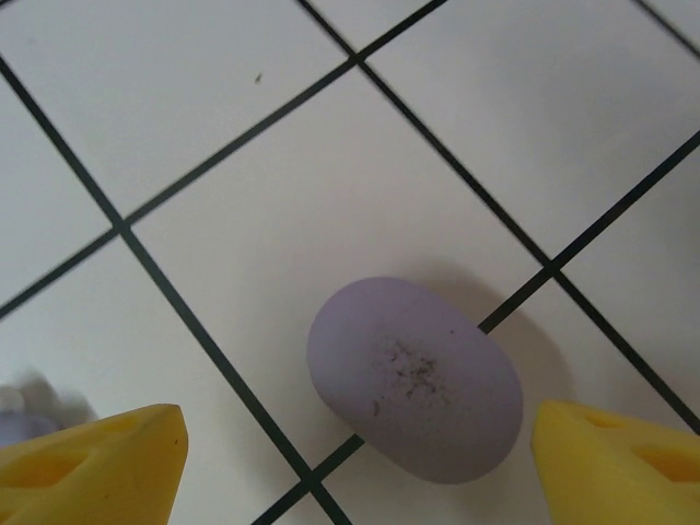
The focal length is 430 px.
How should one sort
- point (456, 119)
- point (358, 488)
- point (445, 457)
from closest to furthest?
point (445, 457)
point (358, 488)
point (456, 119)

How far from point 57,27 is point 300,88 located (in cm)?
9.2

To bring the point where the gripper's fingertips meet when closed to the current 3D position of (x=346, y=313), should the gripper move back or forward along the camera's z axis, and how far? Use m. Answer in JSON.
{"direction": "forward", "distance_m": 0.021}

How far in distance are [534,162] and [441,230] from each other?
0.041 metres

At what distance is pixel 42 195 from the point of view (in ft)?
0.467

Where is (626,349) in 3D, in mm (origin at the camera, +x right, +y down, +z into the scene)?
(87, 26, 135)

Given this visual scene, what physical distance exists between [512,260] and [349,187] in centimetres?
5.9

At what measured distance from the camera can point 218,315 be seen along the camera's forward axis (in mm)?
135

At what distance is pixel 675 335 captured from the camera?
136 millimetres

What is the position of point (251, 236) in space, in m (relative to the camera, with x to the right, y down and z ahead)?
(-0.032, -0.010, 0.141)

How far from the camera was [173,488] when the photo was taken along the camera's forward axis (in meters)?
0.089

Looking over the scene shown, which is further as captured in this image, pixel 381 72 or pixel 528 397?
pixel 381 72

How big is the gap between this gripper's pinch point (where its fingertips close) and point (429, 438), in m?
0.022

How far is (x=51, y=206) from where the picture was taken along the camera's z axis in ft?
0.464

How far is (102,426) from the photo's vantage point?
0.261 feet

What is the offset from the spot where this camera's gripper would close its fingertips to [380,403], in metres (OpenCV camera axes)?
(0.005, -0.001, 0.013)

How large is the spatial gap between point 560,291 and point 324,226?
0.260 feet

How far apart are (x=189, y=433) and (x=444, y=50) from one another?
0.155 metres

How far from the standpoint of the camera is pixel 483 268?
140 millimetres

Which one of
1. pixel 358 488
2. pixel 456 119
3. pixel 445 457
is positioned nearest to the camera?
pixel 445 457

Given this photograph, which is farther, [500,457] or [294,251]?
[294,251]

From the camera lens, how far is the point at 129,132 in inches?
5.81

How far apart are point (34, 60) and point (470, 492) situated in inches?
8.08

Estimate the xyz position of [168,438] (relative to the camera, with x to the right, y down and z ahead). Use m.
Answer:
(-0.036, 0.034, 0.086)

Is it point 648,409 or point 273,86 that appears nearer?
point 648,409

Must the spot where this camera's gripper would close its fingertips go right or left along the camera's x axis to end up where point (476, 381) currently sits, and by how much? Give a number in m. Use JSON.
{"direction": "right", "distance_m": 0.030}

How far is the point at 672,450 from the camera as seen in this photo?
6.9 centimetres
